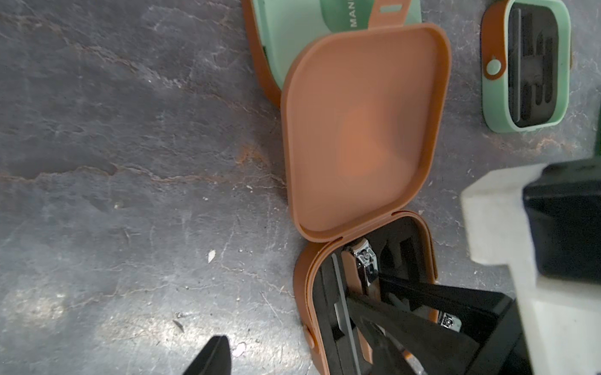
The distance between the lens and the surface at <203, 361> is 7.9 centimetres.
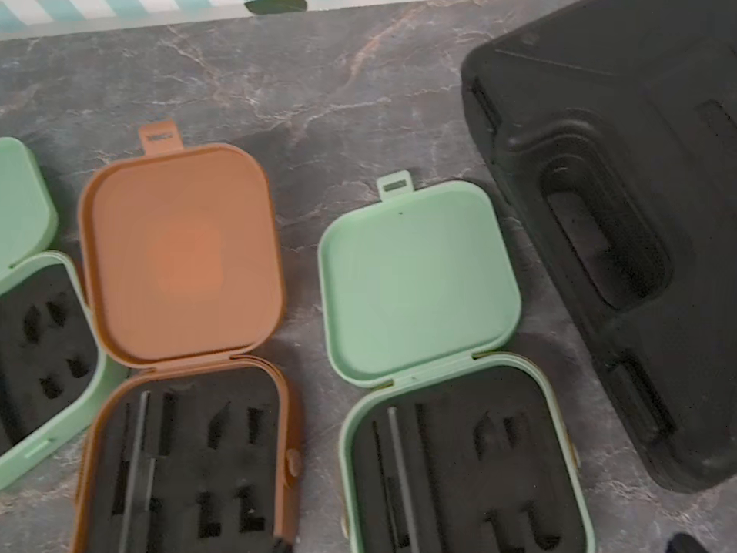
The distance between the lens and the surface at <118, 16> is 52.1 centimetres.
